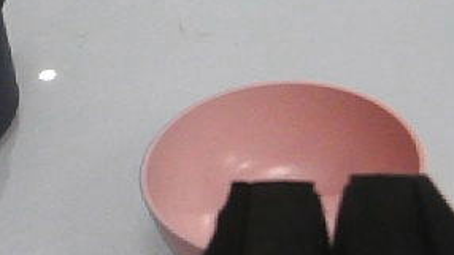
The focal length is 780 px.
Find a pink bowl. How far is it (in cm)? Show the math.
Location: (270, 130)
Edges: (143, 193), (410, 129)
Span in pixels = √((410 − 143)² + (193 − 129)²) = 275 px
Real span ≈ 13.7 cm
Depth = focal length × real span / span in pixels = 780 × 13.7 / 275 = 38.9 cm
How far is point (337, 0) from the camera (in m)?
0.652
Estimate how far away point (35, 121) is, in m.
0.500
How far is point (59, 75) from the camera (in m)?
0.549
